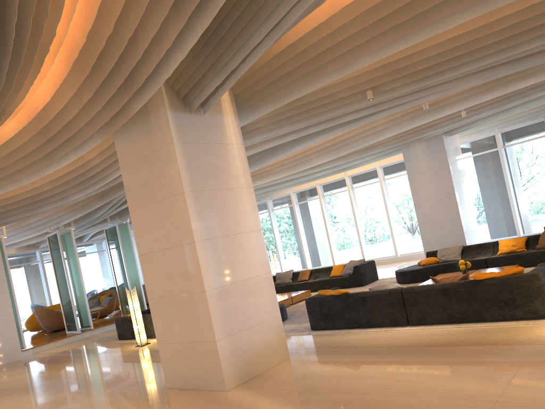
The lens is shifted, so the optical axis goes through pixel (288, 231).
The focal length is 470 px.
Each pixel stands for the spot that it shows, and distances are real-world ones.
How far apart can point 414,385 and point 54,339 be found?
1270 centimetres

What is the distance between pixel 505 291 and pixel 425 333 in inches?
46.5

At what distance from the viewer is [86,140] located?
22.2 feet

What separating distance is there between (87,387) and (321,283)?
706 cm

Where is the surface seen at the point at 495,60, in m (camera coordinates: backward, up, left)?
(-6.87, 2.49, -3.01)

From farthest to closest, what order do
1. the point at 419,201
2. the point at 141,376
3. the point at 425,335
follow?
the point at 419,201 > the point at 141,376 > the point at 425,335

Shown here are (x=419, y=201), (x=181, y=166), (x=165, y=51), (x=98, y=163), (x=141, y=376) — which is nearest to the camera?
(x=165, y=51)

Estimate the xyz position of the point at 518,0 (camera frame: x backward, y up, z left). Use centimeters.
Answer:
(-585, 287, -285)

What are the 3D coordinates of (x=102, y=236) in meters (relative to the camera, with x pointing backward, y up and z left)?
(-21.77, -0.23, 8.60)

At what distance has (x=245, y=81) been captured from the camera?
651 cm

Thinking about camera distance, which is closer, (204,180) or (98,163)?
(204,180)

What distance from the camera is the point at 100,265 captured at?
23074 mm

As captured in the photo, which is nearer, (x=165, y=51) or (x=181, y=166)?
(x=165, y=51)

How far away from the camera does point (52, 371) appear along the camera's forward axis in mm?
9796

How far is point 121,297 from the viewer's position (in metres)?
16.5

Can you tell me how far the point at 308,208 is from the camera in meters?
19.4

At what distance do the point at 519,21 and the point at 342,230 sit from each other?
41.6 ft

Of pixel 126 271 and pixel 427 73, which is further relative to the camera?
pixel 126 271

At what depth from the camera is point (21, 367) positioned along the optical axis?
11310 millimetres

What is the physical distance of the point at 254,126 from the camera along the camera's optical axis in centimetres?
823

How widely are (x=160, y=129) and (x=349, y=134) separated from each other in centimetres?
632

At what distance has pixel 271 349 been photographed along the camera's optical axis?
6.47m

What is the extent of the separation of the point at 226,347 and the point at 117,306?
14.8 metres
